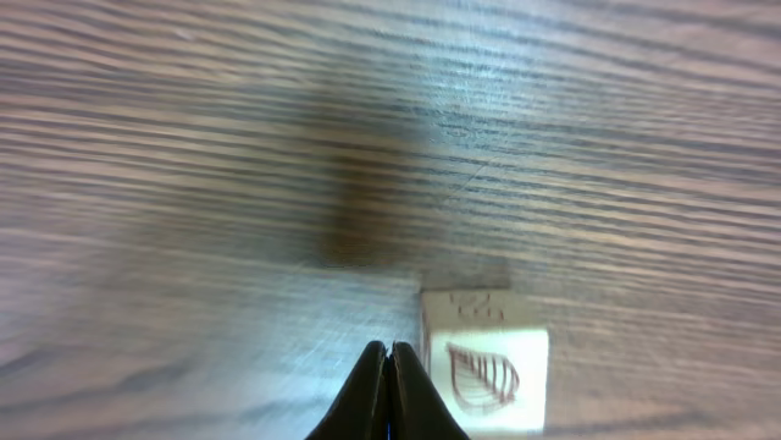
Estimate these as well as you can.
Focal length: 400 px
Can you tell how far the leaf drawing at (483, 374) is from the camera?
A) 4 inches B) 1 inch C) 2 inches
A)
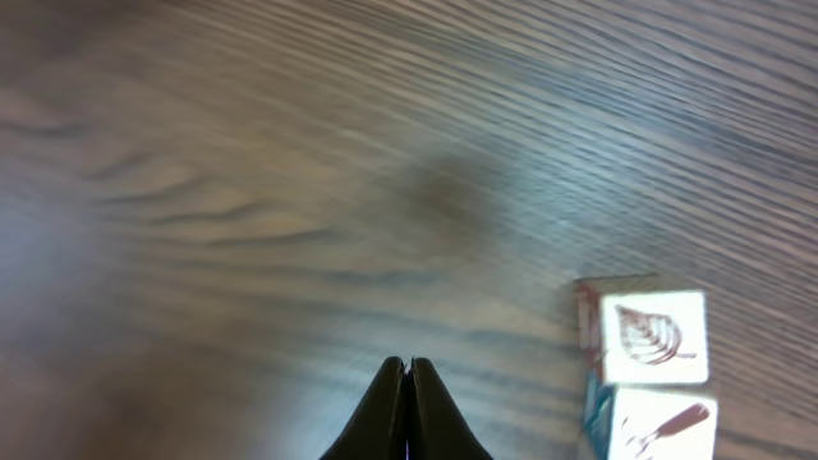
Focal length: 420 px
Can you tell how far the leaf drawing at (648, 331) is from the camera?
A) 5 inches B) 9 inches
A)
